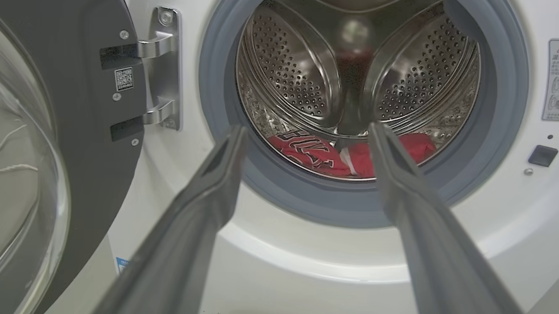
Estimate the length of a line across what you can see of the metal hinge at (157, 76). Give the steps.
Real span ~ 12.4 cm
Endpoints: (157, 7), (158, 123)
Span in the image = sqrt((158 - 157)**2 + (123 - 7)**2) = 116 px
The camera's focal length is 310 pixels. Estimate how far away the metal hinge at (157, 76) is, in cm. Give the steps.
Distance from the camera = focal length * real span / span in the image = 310 * 12.4 / 116 = 33.1 cm
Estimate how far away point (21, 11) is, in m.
0.20
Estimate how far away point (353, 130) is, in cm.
78.1
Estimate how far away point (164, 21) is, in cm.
31.9
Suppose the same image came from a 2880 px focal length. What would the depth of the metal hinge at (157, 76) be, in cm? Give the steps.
Distance from the camera = focal length * real span / span in the image = 2880 * 12.4 / 116 = 307.9 cm
